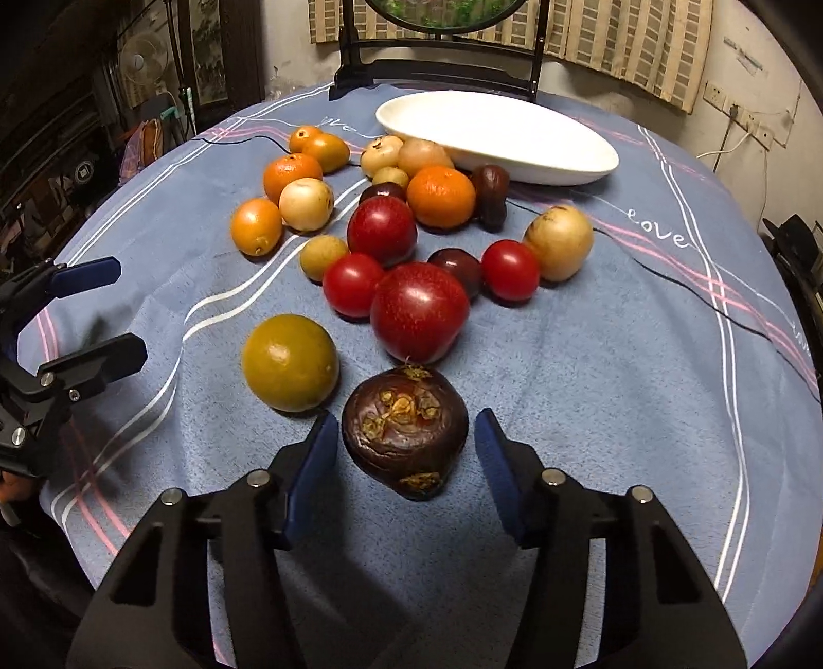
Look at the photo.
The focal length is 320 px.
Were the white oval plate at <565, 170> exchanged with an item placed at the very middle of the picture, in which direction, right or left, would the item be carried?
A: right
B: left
A: right

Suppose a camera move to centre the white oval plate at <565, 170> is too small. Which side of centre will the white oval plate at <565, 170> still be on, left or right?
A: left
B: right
B: right

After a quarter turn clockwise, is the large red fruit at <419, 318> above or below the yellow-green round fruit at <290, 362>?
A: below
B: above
A: below

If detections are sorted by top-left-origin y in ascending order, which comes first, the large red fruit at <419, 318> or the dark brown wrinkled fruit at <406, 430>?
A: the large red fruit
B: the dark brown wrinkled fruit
A: the large red fruit

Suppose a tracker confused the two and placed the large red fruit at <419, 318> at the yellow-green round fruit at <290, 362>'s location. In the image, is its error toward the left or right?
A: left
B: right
A: left

